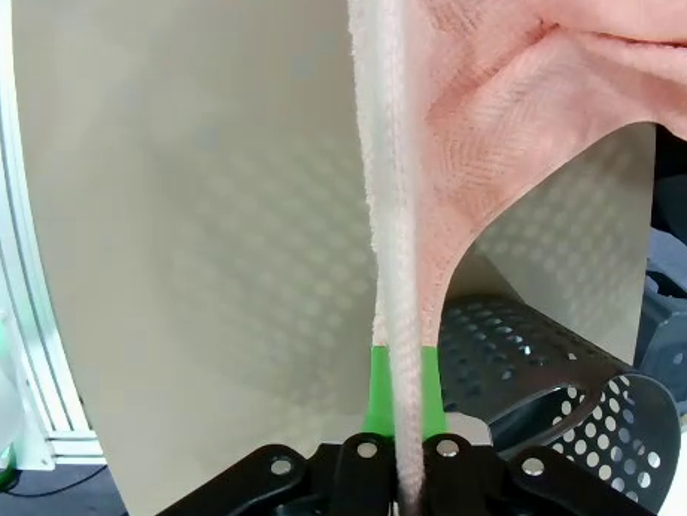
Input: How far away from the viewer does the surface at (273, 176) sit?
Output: Approximately 44.3 cm
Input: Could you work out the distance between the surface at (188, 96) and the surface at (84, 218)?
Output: Approximately 14.0 cm
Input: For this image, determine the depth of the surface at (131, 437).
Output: Approximately 50.5 cm
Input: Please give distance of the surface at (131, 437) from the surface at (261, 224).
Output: Approximately 26.4 cm
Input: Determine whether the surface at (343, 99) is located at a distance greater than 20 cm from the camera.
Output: Yes
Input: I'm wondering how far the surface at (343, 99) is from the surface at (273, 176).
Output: Approximately 8.6 cm
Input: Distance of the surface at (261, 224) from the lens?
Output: Approximately 45.4 cm
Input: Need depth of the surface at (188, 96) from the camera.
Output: Approximately 41.3 cm
